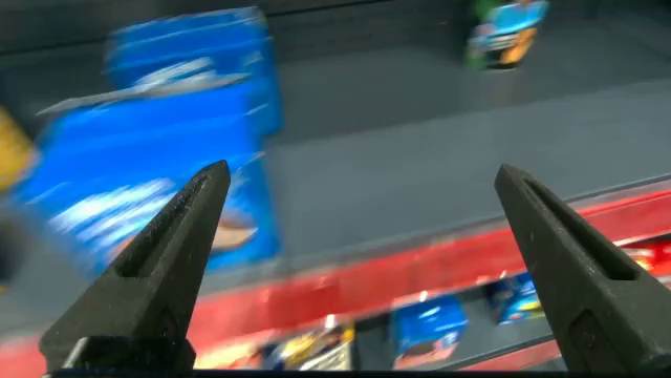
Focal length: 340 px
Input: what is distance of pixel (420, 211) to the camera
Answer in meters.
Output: Roughly 0.28 m
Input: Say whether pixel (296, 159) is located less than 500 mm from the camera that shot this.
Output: Yes
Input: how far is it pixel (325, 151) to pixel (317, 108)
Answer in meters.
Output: Roughly 0.07 m
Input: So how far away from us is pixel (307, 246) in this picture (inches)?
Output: Roughly 10 in
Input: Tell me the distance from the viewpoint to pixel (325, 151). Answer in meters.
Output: Roughly 0.33 m
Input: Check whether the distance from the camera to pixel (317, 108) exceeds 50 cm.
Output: No
